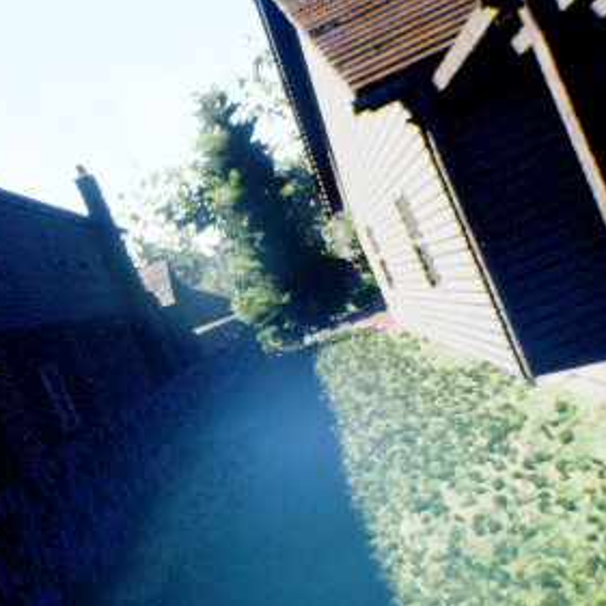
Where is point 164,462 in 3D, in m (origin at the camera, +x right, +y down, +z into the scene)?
(-2.11, 2.43, 10.18)

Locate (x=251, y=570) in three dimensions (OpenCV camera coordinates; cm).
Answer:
(-41, 206, 518)

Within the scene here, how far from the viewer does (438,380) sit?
884 centimetres

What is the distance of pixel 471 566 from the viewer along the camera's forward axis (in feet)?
13.0

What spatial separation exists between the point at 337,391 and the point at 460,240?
3986mm

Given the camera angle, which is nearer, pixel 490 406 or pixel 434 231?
pixel 490 406

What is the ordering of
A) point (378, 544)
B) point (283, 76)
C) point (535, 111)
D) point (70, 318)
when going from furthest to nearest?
point (70, 318)
point (283, 76)
point (535, 111)
point (378, 544)

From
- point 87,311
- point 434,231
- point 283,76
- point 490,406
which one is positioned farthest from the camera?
point 87,311

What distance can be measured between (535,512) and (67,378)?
13802 millimetres

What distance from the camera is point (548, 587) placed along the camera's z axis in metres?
3.49

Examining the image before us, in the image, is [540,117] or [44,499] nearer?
[44,499]

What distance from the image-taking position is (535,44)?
446 cm

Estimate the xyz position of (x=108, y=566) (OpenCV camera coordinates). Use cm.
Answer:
(-204, 276, 692)

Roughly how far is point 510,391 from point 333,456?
1.97 m

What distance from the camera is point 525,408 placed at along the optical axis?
21.5ft

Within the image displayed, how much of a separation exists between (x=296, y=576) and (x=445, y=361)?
19.7 ft

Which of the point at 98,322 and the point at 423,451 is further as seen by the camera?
the point at 98,322

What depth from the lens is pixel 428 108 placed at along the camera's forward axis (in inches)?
285

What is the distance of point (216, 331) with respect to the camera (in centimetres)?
6461

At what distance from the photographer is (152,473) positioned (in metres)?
9.38

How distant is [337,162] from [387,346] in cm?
422

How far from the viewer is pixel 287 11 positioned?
9.50 m

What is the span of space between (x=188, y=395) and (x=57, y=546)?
7760 mm
